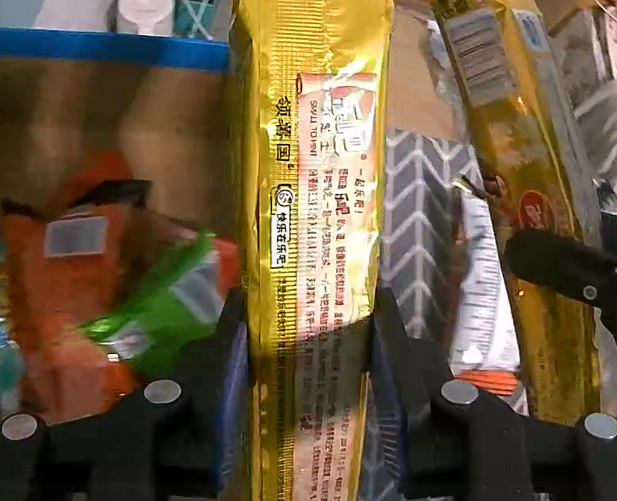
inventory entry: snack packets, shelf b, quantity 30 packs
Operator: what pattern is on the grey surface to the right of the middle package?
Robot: white chevron zigzags
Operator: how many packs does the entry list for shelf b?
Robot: 30 packs
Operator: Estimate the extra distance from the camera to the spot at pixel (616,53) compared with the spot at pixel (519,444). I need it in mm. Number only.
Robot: 882
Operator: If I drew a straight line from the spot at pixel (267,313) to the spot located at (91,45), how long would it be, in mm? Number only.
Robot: 216
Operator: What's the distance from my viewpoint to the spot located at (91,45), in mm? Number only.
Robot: 233
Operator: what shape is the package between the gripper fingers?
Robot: it's a long, narrow rectangle.
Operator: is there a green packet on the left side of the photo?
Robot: yes, there's a shiny green one there.
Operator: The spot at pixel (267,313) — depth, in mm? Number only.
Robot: 101
